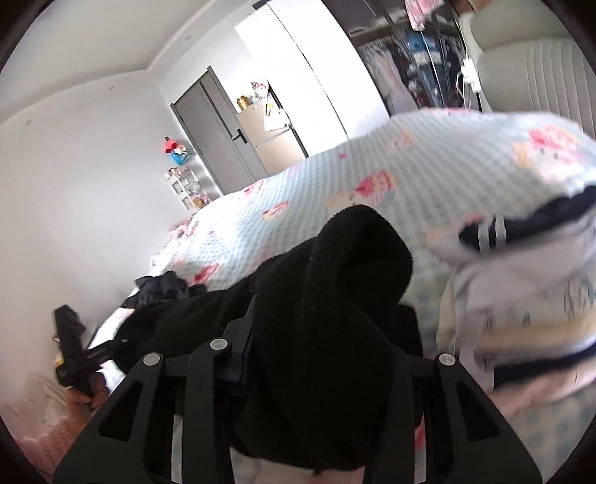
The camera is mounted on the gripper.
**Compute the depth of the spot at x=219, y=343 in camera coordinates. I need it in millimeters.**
77 mm

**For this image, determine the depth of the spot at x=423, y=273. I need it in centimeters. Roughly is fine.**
30 cm

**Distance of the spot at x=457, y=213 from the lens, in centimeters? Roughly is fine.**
33 cm

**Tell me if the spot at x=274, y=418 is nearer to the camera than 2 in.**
no

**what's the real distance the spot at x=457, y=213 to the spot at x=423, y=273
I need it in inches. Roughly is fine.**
5 in

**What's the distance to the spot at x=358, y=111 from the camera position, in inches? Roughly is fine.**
57 in

